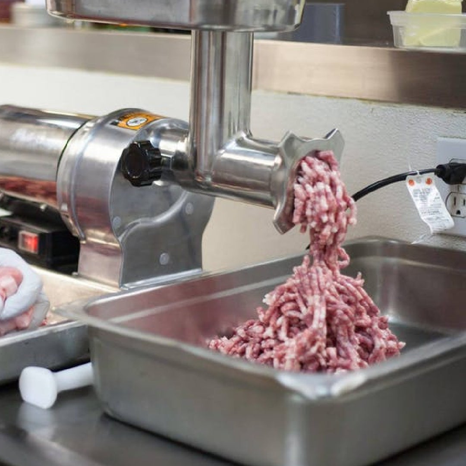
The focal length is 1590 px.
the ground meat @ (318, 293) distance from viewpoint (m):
1.51
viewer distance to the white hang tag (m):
1.75
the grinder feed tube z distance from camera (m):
1.60
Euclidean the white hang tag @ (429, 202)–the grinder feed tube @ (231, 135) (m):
0.29
